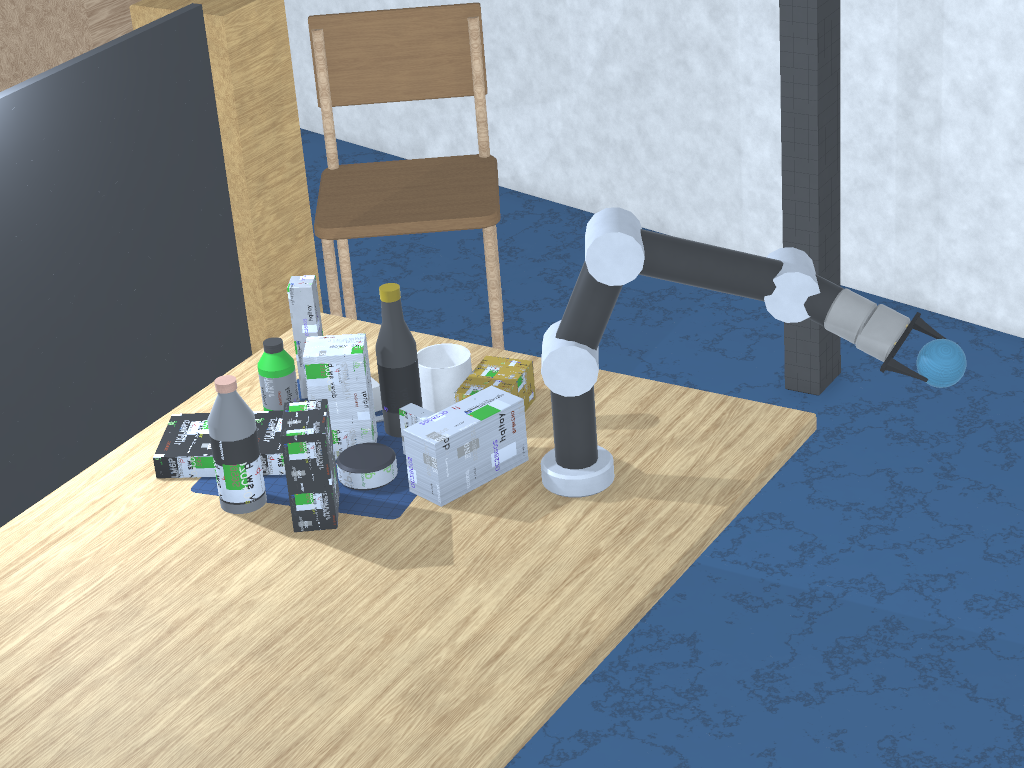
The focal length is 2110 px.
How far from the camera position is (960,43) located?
4991 millimetres

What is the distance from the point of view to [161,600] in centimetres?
277.5

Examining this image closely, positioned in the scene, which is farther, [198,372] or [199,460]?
[198,372]

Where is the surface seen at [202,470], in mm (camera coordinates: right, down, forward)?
(-448, 125, 3057)

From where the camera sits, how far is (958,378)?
9.366 ft

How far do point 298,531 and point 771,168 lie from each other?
2.926 metres

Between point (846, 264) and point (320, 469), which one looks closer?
point (320, 469)

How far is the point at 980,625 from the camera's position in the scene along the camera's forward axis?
4.115m

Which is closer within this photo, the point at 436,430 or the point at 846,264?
the point at 436,430

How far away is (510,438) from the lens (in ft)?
9.824

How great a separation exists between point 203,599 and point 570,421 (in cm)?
55.3

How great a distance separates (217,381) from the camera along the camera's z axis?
9.506 feet

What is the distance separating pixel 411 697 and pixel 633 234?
67.7 cm

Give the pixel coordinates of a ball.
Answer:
(941, 363)

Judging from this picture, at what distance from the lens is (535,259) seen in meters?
5.828

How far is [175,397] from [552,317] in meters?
2.088

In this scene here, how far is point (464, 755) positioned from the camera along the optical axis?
2.432 meters

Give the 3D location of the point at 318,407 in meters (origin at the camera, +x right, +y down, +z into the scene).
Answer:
(-0.266, 0.032, 2.900)
